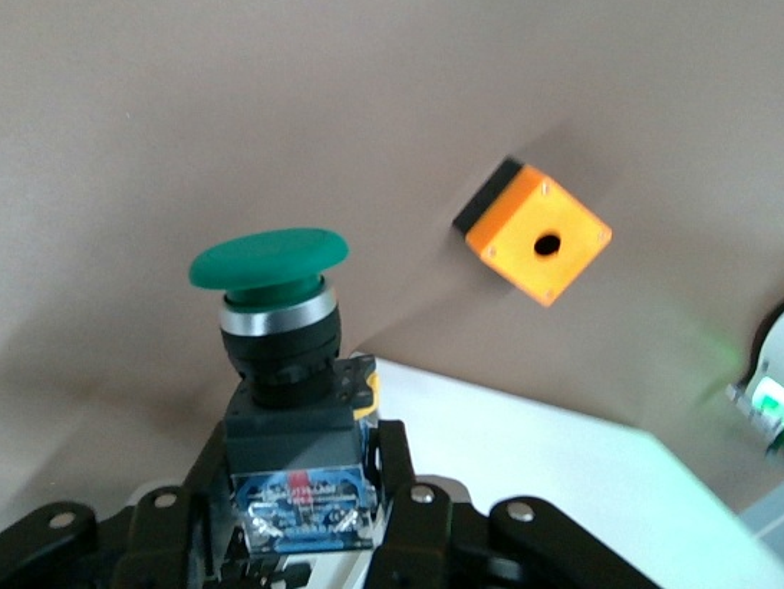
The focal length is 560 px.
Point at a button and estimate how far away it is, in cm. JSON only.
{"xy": [272, 262], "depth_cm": 12.3}
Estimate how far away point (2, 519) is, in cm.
49.8
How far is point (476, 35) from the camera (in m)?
0.395
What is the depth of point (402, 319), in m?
0.481
